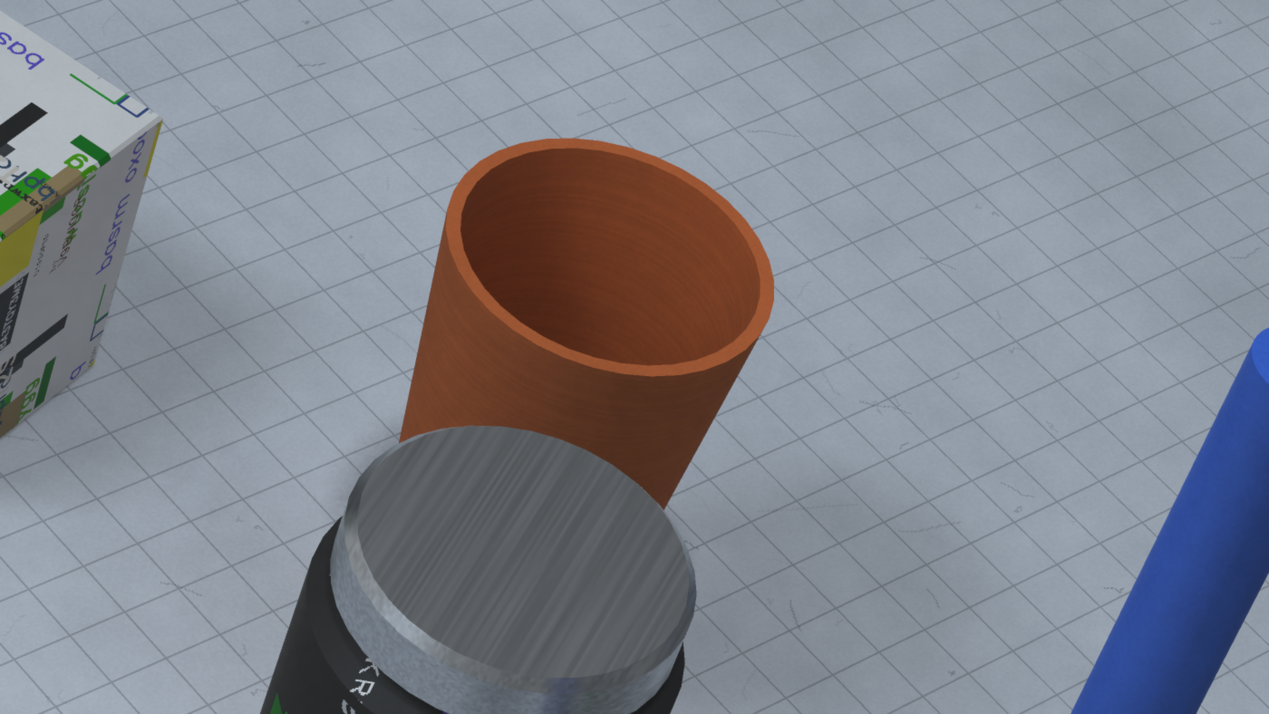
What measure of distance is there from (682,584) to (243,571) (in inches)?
7.32

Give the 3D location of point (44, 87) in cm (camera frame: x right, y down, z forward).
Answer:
(-12.4, -5.7, 109.0)

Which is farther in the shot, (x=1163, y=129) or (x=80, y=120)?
(x=1163, y=129)

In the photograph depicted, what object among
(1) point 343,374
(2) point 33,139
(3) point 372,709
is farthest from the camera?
(1) point 343,374

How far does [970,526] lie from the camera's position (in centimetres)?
118.4

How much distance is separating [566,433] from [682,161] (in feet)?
0.736

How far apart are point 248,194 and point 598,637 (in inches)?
11.40

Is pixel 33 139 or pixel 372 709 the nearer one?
pixel 372 709

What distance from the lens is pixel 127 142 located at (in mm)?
1086

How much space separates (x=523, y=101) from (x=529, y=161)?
187mm

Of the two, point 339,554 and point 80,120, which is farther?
point 80,120

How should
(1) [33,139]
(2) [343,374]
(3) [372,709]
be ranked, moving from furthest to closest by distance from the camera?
(2) [343,374] > (1) [33,139] > (3) [372,709]

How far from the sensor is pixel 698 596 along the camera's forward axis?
1.144 meters

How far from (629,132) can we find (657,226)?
0.177 meters

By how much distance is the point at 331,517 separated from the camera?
113.0 cm

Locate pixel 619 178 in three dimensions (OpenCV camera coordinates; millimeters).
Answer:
(-3, -37, 1072)

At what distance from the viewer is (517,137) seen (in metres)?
1.239

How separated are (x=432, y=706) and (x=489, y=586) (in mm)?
24

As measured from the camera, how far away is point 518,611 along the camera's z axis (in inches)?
36.78

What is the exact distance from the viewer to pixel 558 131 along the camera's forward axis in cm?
124.4

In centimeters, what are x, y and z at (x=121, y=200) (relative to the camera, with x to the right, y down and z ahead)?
(-10.9, -3.3, 110.1)

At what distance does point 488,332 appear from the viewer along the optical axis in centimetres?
102.7

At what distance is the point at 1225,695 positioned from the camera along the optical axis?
1167 millimetres
